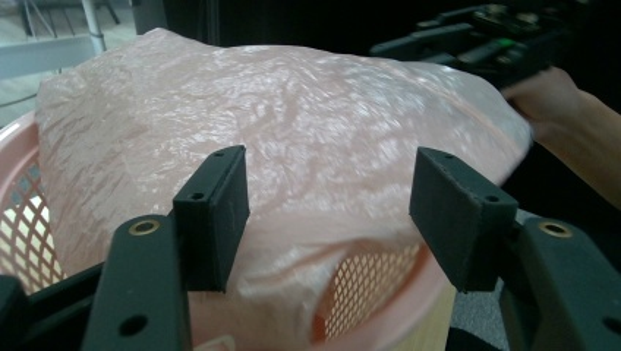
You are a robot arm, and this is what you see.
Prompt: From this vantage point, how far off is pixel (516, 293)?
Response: 7.0cm

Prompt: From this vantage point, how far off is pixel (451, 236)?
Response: 8.4cm

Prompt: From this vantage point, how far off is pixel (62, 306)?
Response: 6.1cm

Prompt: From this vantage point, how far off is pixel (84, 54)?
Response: 172.7cm

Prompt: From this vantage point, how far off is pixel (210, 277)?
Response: 7.8cm

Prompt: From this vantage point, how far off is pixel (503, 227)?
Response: 7.4cm

